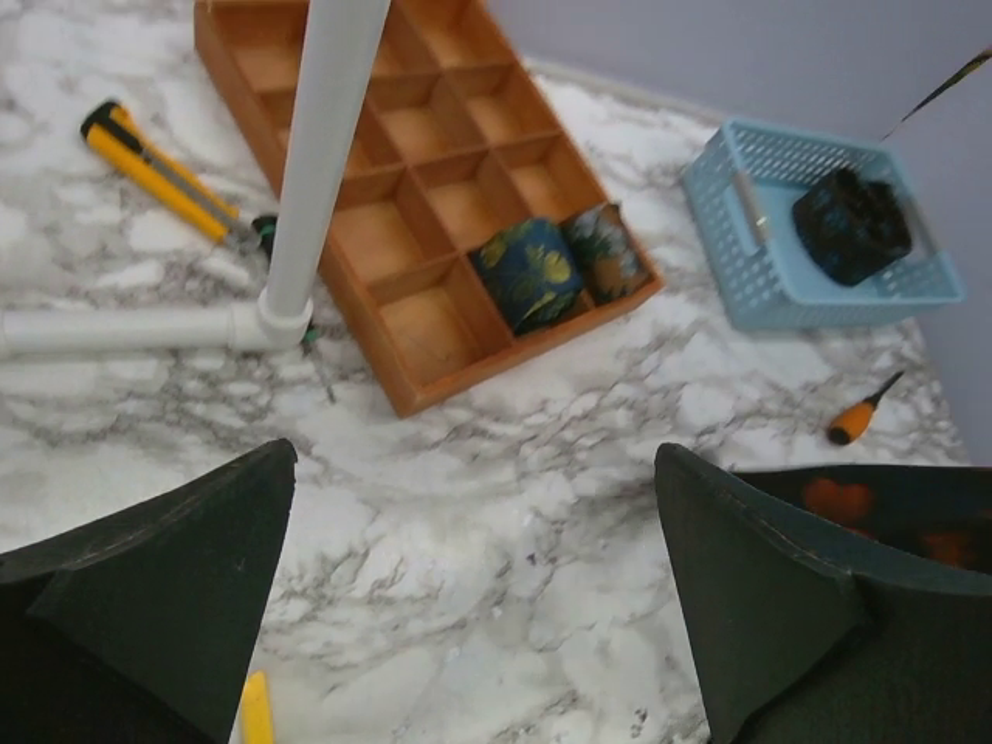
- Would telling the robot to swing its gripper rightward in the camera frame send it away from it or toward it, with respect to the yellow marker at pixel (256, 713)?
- Away from it
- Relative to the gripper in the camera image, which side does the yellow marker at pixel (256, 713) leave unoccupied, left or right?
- Right
